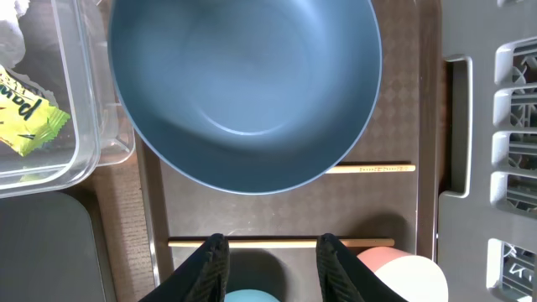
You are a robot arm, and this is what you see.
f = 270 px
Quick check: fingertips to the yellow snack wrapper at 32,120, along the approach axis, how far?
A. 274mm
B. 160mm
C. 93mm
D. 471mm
C

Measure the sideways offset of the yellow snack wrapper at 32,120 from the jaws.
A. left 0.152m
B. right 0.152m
A

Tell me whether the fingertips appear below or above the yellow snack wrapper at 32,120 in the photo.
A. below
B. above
A

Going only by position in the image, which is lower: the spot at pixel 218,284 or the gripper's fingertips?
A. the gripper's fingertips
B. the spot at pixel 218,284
B

